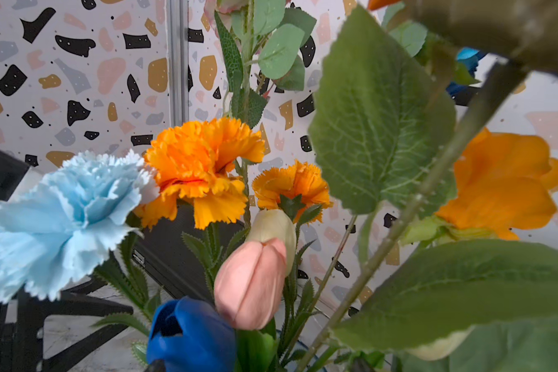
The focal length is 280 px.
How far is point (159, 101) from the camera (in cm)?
63.2
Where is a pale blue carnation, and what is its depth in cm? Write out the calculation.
Location: (53, 233)
Edge pixels: (33, 188), (95, 267)
Span in pixels = sqrt((95 - 33)**2 + (267 - 188)**2) = 100 px
True span ~ 3.5 cm
Depth = focal length * true span / span in pixels = 280 * 3.5 / 100 = 9.8 cm
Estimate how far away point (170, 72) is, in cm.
61.3
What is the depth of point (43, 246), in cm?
9.9
